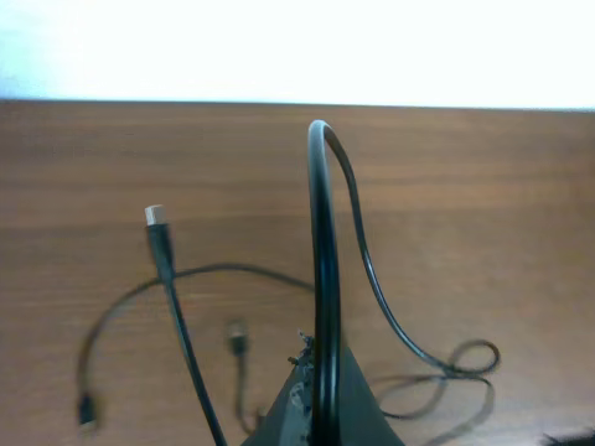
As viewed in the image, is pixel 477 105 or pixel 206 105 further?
pixel 477 105

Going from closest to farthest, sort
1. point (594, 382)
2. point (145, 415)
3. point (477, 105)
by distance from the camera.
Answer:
point (145, 415)
point (594, 382)
point (477, 105)

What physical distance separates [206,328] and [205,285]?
0.044 metres

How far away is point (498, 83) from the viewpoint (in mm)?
503

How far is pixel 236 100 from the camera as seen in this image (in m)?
0.505

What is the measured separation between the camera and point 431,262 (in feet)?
1.504

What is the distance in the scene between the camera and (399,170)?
498 millimetres

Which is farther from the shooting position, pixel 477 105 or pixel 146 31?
pixel 477 105

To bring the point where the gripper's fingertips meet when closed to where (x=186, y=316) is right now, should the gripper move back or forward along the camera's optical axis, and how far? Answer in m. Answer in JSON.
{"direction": "forward", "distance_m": 0.317}

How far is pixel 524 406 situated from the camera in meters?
0.411

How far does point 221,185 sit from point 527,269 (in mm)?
381

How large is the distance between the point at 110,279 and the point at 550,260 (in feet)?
1.661

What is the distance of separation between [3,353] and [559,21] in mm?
644

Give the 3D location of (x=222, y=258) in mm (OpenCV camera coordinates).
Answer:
(-78, 37, 436)

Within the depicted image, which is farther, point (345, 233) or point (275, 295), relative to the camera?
point (345, 233)

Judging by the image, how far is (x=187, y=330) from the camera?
40.7 cm

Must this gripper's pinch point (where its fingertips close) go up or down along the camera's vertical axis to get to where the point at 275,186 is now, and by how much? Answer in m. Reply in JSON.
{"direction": "up", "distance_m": 0.076}

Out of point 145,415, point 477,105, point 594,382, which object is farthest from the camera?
point 477,105

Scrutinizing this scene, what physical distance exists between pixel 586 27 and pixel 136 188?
53.2 centimetres

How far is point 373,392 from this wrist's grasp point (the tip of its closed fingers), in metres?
0.345

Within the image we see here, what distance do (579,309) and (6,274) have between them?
2.050 feet

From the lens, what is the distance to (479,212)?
48.8 centimetres

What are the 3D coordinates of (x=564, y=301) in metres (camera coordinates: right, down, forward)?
(0.325, 0.096, 0.458)

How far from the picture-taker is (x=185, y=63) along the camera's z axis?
0.440m

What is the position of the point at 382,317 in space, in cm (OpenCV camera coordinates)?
(9.3, 10.3, 43.0)

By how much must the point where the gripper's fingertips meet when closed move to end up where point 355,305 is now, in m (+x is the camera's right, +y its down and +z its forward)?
(0.055, 0.055, 0.337)

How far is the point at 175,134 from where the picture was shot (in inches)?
18.99
